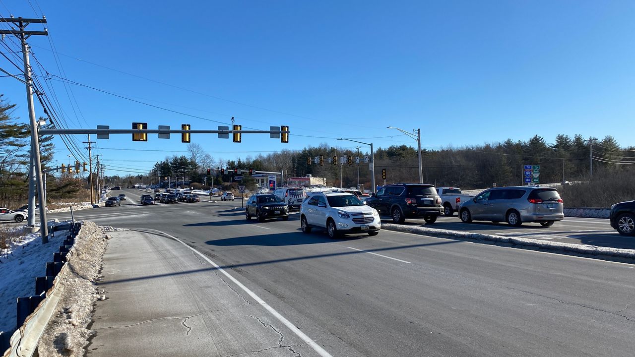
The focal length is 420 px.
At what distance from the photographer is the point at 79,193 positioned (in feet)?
261

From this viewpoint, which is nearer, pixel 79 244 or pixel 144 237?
pixel 79 244

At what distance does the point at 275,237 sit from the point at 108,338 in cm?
1111

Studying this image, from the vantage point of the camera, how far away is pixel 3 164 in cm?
4862

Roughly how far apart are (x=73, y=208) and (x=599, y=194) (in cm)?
5852

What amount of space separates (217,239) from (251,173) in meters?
47.2

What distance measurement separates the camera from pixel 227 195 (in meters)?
75.9

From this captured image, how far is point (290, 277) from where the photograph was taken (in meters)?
9.16

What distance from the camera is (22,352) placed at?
4.34 meters

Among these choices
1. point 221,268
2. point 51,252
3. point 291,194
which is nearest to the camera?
point 221,268

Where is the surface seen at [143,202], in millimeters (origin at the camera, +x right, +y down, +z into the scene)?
(-26644, 3687, 64188)

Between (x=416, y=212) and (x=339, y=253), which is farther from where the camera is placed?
(x=416, y=212)

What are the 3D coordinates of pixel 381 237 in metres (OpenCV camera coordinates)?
(2.36, 2.18, 15.53)

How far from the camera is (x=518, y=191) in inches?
719

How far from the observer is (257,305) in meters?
7.15

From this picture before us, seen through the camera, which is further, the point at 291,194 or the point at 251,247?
the point at 291,194

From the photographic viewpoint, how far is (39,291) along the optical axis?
6.57m

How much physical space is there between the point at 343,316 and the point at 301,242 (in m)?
8.80

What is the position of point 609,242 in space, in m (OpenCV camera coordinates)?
(8.83, 1.94, 12.65)

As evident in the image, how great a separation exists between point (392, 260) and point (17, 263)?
1487 cm

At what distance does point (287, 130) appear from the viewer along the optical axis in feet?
93.5

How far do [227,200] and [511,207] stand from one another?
61597 mm

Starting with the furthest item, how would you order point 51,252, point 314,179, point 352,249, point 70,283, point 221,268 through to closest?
point 314,179, point 51,252, point 352,249, point 221,268, point 70,283
